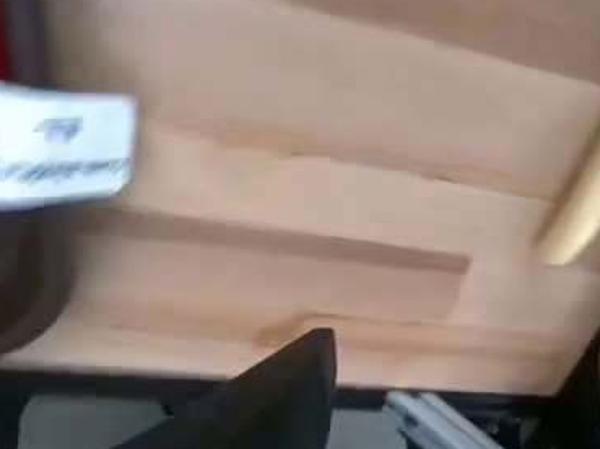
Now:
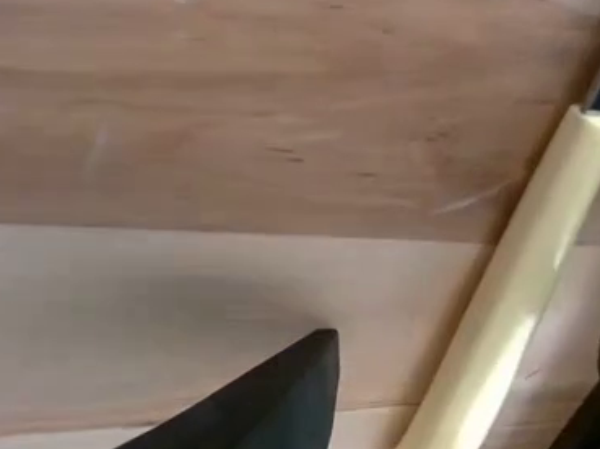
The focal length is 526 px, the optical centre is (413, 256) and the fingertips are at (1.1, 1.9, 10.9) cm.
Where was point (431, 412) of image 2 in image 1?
[573, 198]
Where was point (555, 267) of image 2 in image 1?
out of view
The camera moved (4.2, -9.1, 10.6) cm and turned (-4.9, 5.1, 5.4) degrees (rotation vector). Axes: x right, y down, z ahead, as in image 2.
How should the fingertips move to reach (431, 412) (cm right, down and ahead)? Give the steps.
Same point in image 1: (573, 198)
Lens distortion: small
Corrected for the turn = (573, 198) rotated by (4.9, -5.1, -5.4) degrees = (517, 141)
Parallax in y = 141 - 412 = -271 px
Pixels from centre = 141 - 256 = -115 px
Depth = (focal length × move down - pixels from centre × move ahead) / parallax = (526 × (-9.1) - (-115) × 10.6) / (-271) = (-4786.6 - (-1219)) / (-271) = -3567.6 / (-271) = 13.2 cm
Right of the camera = (x - centre x) × depth / focal length = (431 - 413) × 13.2 / 526 = 0.5 cm
Down from the camera = (y - centre y) × depth / focal length = (412 - 256) × 13.2 / 526 = 3.9 cm
Offset = (right, down, depth) - fingertips = (0.5, 3.9, 13.2) - (1.1, 1.9, 10.9) = (-0.6, 2.0, 2.3) cm
Between the fingers? no
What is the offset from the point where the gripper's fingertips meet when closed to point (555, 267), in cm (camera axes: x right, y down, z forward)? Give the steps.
Same point in image 1: out of view, so can't triangulate
Depth ≈ 10.8 cm
Right of the camera = (x - centre x) × depth / focal length = (555 - 413) × 10.8 / 526 = 2.9 cm
Down from the camera = (y - centre y) × depth / focal length = (267 - 256) × 10.8 / 526 = 0.2 cm
Offset = (right, down, depth) - fingertips = (2.9, 0.2, 10.8) - (1.1, 1.9, 10.9) = (1.8, -1.7, -0.1) cm
Between the fingers? maybe
